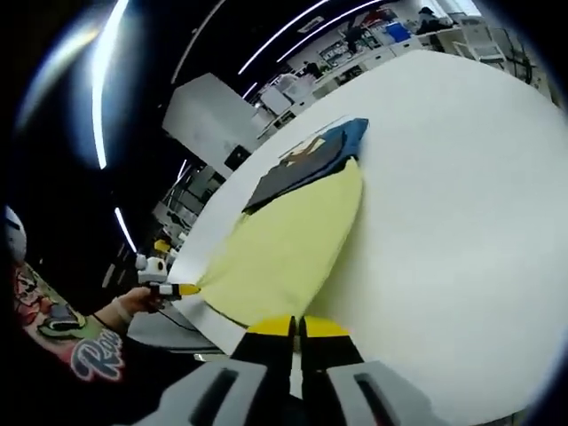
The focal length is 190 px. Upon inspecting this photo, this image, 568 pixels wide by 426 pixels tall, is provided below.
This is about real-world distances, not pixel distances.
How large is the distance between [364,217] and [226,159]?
118.40 inches

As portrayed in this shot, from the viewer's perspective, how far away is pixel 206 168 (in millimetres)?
3400

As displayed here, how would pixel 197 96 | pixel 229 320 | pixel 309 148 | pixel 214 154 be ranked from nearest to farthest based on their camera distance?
pixel 229 320, pixel 309 148, pixel 197 96, pixel 214 154

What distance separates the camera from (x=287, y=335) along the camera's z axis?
0.08 metres

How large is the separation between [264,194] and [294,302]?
0.30 metres

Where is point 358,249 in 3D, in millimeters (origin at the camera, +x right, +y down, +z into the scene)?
(60, 21, 165)

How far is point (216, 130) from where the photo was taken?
8.307ft

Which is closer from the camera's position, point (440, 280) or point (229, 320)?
point (440, 280)

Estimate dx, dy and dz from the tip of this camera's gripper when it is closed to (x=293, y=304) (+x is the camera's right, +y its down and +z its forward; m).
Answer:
(-0.012, 0.017, 0.036)

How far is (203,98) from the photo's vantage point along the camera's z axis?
90.48 inches

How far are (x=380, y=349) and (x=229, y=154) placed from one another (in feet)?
10.65

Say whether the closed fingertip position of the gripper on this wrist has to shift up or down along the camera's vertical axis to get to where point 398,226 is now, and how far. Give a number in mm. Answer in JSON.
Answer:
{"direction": "up", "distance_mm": 56}

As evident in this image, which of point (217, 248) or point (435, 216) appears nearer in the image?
point (435, 216)

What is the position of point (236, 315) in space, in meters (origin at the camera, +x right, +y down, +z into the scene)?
(-0.077, 0.119, 0.223)

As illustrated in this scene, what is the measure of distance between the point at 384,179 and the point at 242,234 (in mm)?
302

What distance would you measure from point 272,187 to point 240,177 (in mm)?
687

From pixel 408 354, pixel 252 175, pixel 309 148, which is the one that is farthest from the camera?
pixel 252 175

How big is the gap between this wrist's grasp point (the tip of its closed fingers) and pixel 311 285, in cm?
3.6

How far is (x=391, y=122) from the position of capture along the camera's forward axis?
24.8 centimetres

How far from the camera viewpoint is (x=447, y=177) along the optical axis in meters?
0.13

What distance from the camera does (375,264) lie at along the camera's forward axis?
144mm

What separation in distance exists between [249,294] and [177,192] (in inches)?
244.05

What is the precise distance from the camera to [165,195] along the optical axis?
503.7 centimetres

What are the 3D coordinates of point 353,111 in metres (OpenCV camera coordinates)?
(0.155, -0.301, 0.401)

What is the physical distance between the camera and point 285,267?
0.21 m

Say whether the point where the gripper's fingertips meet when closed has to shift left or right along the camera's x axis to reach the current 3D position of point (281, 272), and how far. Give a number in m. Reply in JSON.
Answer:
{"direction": "left", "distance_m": 0.025}

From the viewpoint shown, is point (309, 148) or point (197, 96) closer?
point (309, 148)
